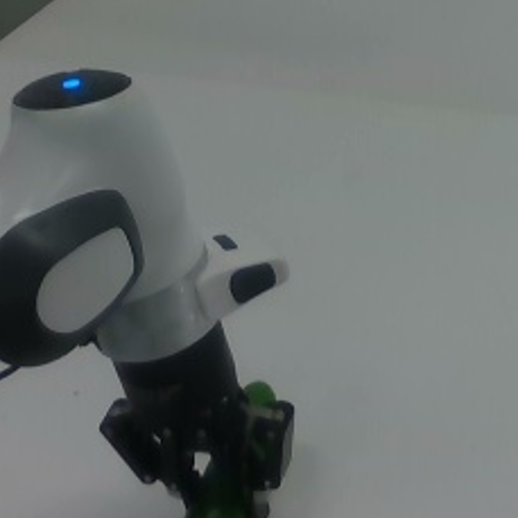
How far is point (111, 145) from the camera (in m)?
0.776
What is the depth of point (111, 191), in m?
0.779
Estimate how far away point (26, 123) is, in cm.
76.8
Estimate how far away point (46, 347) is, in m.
0.747
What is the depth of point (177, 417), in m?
0.875
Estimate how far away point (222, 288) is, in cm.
85.5
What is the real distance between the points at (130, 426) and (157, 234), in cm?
19.1
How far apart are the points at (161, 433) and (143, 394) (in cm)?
5.3
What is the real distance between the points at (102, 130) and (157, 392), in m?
0.190
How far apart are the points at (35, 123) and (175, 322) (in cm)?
15.6
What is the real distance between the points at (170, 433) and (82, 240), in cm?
21.6
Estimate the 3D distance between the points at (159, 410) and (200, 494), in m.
0.125
